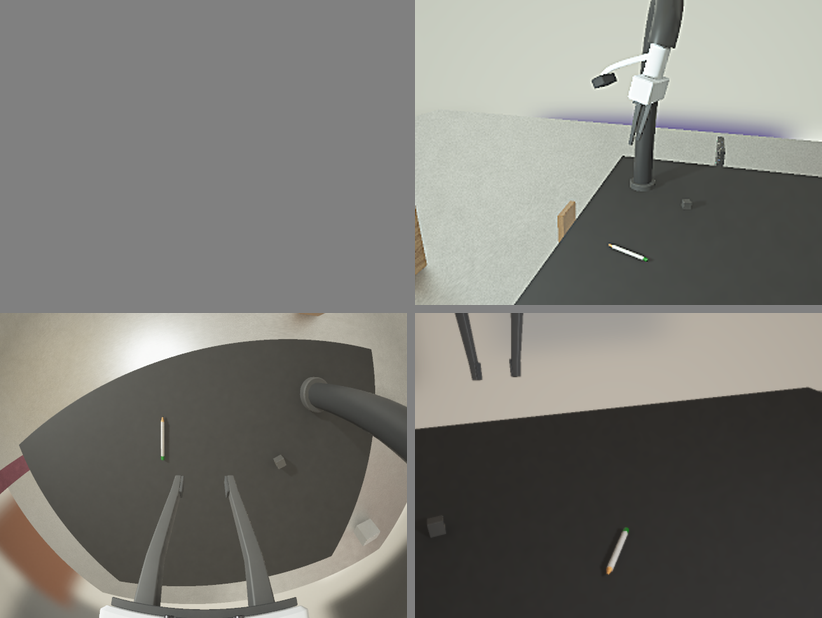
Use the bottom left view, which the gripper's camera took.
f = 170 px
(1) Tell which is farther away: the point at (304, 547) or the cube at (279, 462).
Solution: the point at (304, 547)
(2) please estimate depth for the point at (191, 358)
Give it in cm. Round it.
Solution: approximately 32 cm
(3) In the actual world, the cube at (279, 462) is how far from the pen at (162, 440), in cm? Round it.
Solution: approximately 30 cm
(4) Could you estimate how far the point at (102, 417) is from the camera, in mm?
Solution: approximately 380 mm
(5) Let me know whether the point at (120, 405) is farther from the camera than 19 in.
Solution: no
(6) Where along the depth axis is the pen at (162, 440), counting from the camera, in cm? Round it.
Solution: approximately 40 cm
